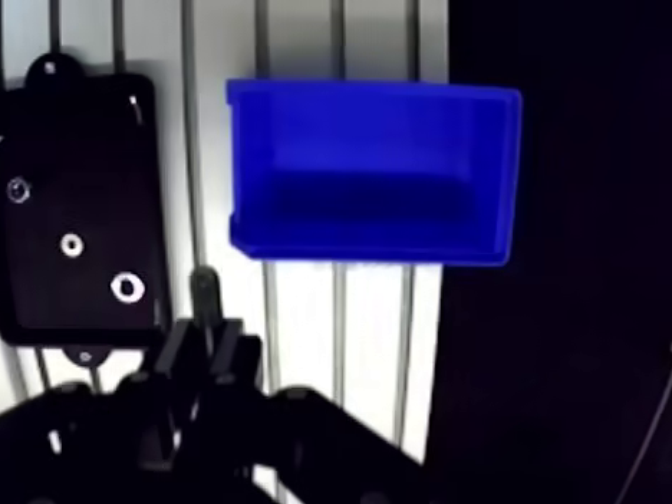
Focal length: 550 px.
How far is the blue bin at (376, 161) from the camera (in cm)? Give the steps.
Real span: about 17.0 cm
Edges: (235, 168), (516, 176)
Apparent span = sqrt((516 - 235)^2 + (176 - 168)^2) = 281 px
Depth = focal length * real span / apparent span = 550 * 17.0 / 281 = 33.3 cm
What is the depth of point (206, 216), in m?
0.378
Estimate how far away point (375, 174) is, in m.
0.367
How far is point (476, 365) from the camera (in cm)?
148.3
